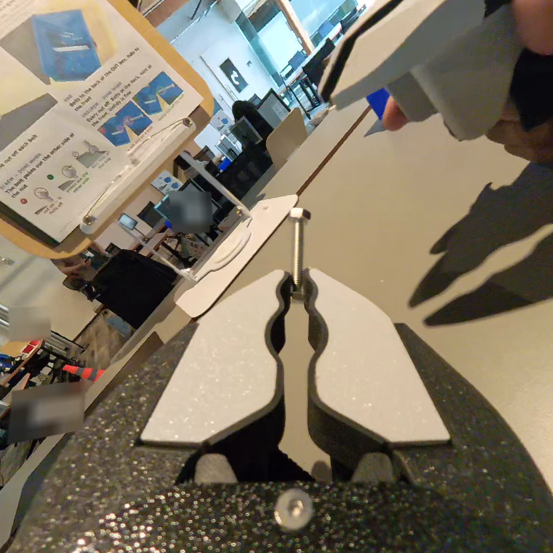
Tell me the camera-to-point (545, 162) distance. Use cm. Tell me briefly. That's 17.8 centimeters.
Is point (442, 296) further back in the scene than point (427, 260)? No
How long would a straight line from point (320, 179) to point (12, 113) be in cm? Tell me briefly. It comes to 38.5 centimeters.
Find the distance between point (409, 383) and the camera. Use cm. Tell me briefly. I'd estimate 7.3 centimeters.
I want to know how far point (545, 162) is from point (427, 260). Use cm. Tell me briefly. They're about 8.4 centimeters apart.
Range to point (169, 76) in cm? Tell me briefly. Point (169, 76) sits about 47.3 centimeters away.
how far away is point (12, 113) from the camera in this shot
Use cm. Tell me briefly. The depth is 41.2 centimeters.
